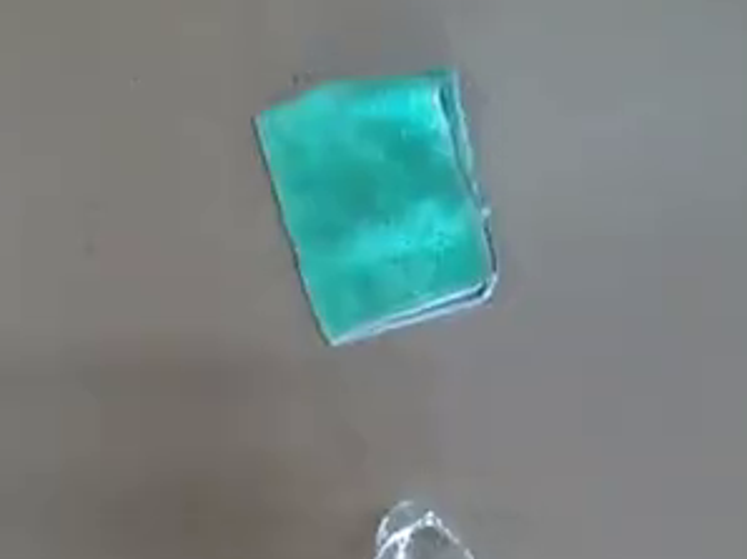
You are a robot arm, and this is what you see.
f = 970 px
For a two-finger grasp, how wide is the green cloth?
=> approx. 11.8 cm
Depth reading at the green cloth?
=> approx. 57.4 cm
